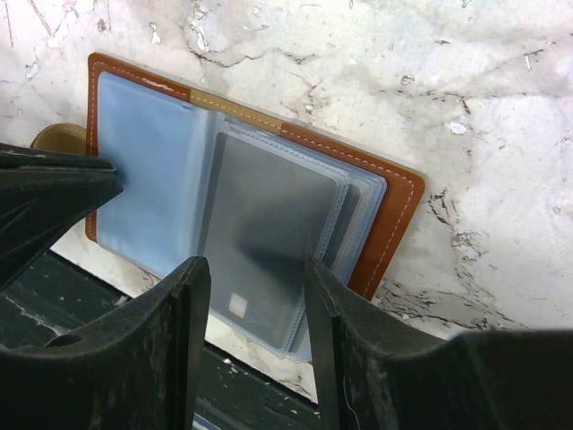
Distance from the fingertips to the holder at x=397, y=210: 56 mm.
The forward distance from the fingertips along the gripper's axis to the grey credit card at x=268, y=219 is 19 mm.
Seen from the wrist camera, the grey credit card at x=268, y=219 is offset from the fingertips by 5 mm right.
